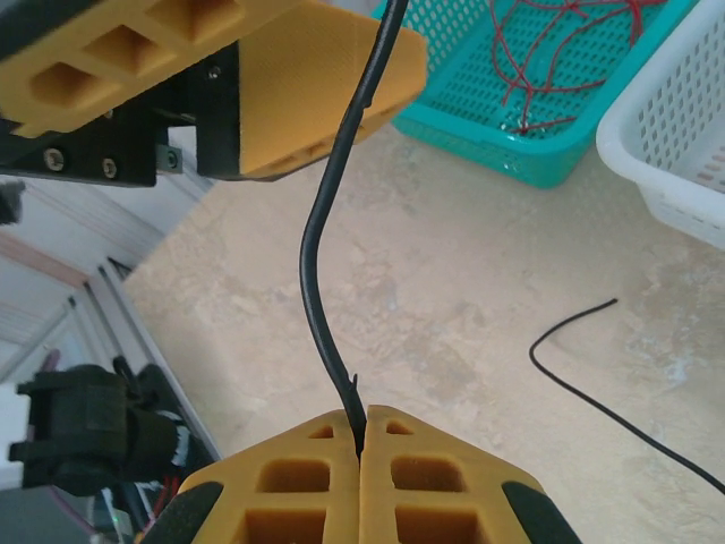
- Distance, pixel 596,343 to pixel 672,381, in cm?
- Roughly 5.1 centimeters in a straight line.
- Of pixel 596,343 and pixel 453,181, is the latter farther from the camera? (Y/N)
- Y
- How far back from the lens is pixel 518,382, in cm?
- It's about 34.3 centimeters away.
- Is the gap between the camera and pixel 648,19 smaller than 19 centimeters? (Y/N)
- N
- Range to pixel 672,381, in cm?
- Approximately 30.3 centimeters.
- Find the distance between pixel 263,407 and pixel 453,181. Report lengths in cm.
- I get 29.0 centimeters.
- please estimate depth for pixel 471,211
Report lengths in cm.
- 42.6 centimeters.
- Give me the depth of pixel 263,407. Report lengths in cm.
- Approximately 42.6 centimeters.
